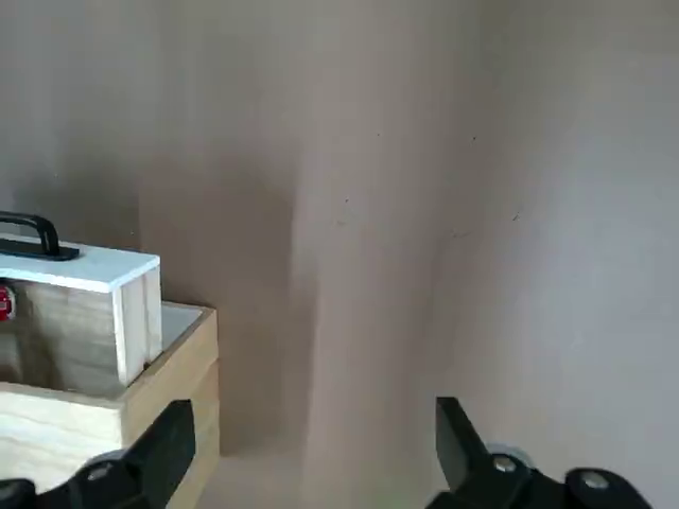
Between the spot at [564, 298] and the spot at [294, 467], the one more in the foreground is the spot at [564, 298].
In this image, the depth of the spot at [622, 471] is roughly 54.3 centimeters.
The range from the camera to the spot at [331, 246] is 50.2 centimeters.
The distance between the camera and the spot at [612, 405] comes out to 51.6 centimeters.
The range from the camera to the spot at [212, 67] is 45.5 centimeters.
